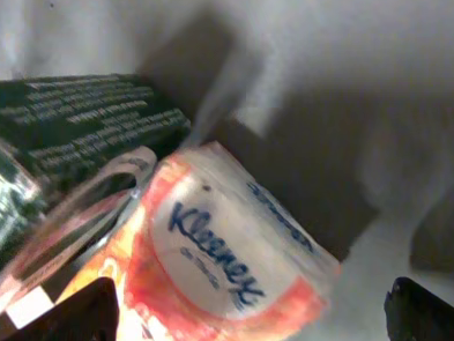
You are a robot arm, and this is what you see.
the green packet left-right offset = left 3 cm
